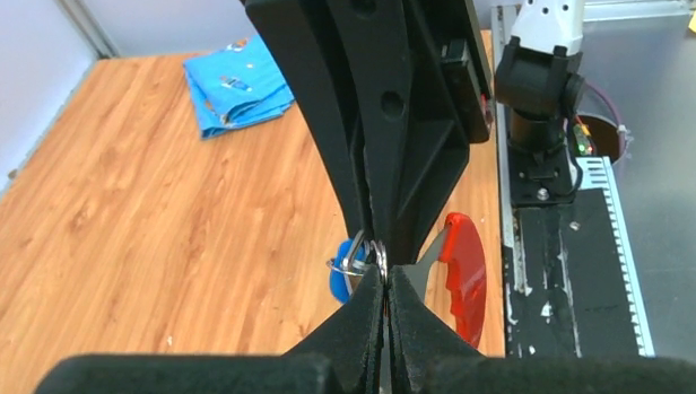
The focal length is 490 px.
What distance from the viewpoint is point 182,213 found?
64.9cm

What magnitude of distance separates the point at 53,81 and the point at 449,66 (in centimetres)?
89.4

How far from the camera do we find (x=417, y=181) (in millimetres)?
184

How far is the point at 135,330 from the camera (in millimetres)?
555

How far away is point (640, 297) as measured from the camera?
1.469ft

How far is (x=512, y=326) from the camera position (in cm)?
46.2

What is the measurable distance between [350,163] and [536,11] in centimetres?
37.5

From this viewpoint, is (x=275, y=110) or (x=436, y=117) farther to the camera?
(x=275, y=110)

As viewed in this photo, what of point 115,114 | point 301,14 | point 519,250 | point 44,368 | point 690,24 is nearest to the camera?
point 301,14

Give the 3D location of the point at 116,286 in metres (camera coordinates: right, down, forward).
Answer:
(-0.274, 0.107, 0.599)

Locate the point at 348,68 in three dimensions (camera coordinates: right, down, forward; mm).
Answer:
(0, -44, 167)

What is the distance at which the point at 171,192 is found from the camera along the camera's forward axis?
2.222 ft

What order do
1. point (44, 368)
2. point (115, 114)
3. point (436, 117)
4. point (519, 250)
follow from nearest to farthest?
point (436, 117)
point (519, 250)
point (44, 368)
point (115, 114)

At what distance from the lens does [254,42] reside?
840 millimetres

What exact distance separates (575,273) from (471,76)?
0.372 metres

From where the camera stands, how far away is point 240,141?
28.08 inches

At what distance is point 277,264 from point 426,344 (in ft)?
1.625

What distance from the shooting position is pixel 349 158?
173 mm

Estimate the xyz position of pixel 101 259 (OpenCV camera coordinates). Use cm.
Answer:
(-30.7, 7.8, 63.0)

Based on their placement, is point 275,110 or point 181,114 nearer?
point 275,110

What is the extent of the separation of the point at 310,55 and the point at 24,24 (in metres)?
0.863

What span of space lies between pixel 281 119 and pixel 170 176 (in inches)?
6.89

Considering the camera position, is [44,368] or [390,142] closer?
[390,142]
